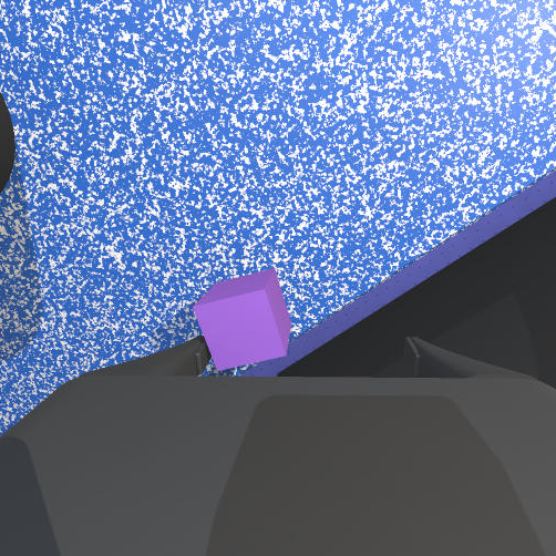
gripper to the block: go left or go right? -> left
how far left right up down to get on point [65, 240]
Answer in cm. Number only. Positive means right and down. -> [-12.0, -4.4]
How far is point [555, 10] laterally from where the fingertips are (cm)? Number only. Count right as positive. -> 9.8
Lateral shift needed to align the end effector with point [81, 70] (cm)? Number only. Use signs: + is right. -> -9.7
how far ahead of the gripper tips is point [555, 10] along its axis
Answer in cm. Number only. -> 2.2
